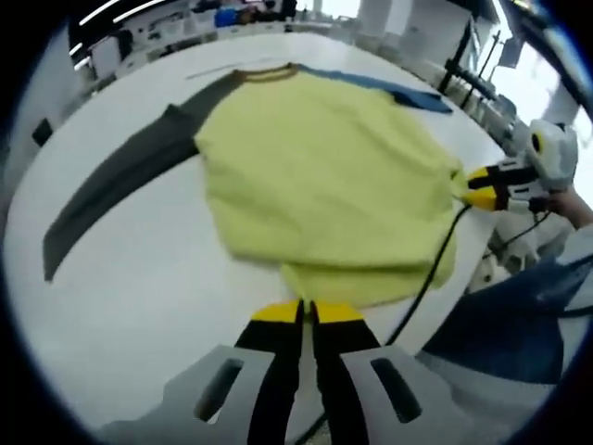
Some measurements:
Which object lies further away from the lens, the yellow-green sweater at 324,176 or the brown collar at 265,74?
=> The brown collar
Depth of point 371,188 from the viewer?
=> Roughly 17.3 centimeters
What's the distance to point 431,100 from the camera position?
=> Roughly 36.7 centimeters
Checking: how far is the brown collar at 265,74 from point 254,210?
=> Roughly 30.1 centimeters
How far does the camera sit from point 209,139?
=> Roughly 18.1 centimeters
Pick the nearer of point 363,166 and point 254,210.
=> Point 254,210
From this vantage point, how far off is point 447,302?
=> Roughly 12.5 centimeters
